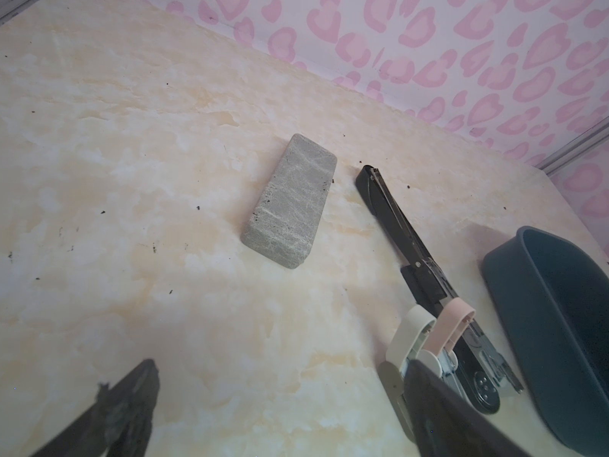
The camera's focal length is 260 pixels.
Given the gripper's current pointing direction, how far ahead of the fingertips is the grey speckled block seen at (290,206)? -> Something like 17.9 cm.
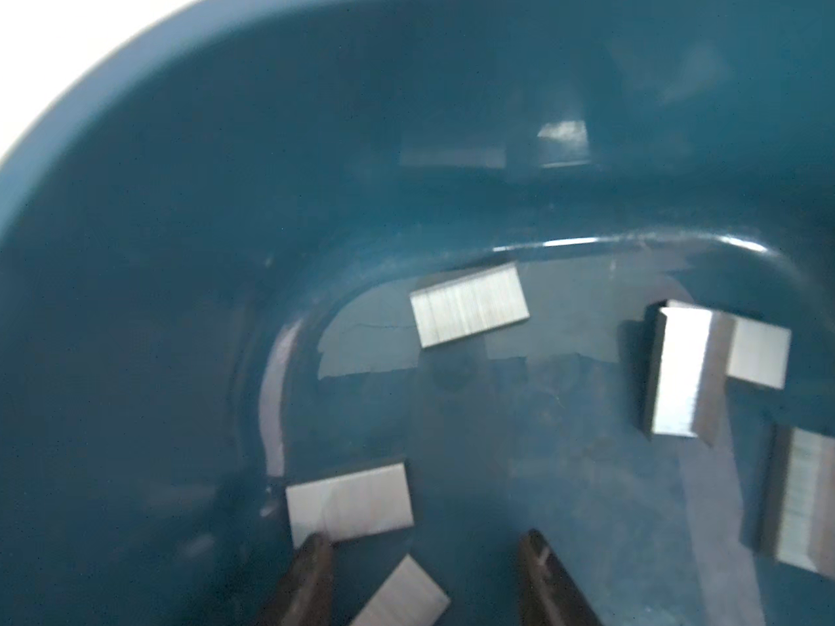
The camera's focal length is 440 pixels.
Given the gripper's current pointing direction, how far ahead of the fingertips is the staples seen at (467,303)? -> Something like 3.1 cm.
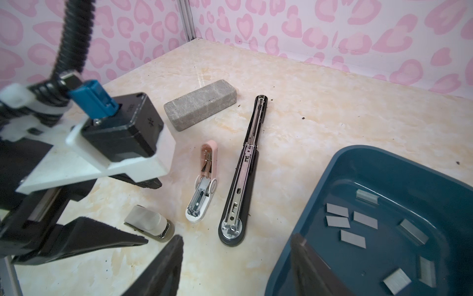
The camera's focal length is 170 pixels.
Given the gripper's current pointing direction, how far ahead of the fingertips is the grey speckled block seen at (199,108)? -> Something like 29.1 cm.
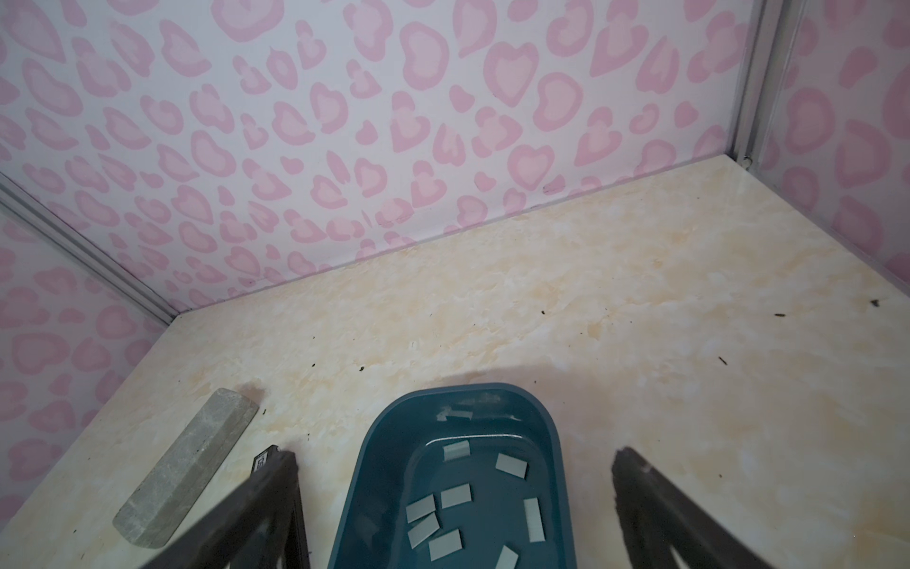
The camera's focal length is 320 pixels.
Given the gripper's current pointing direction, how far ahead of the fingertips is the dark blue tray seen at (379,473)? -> Something like 11.7 cm.
